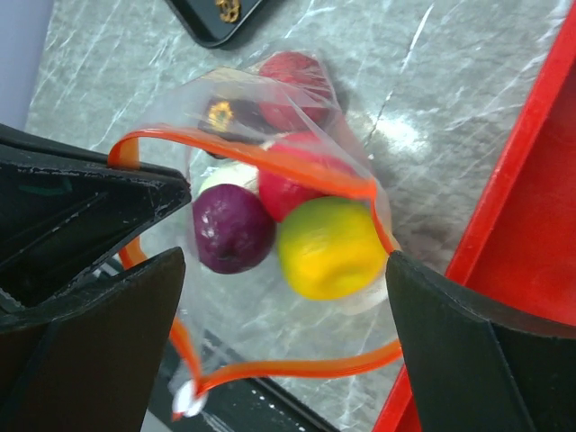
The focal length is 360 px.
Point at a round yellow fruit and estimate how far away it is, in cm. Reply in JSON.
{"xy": [333, 256], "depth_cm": 20.8}
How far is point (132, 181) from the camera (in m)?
0.150
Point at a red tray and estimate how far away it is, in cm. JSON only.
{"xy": [515, 256], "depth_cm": 27.8}
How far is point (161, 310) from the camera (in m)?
0.127
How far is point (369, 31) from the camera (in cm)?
32.1
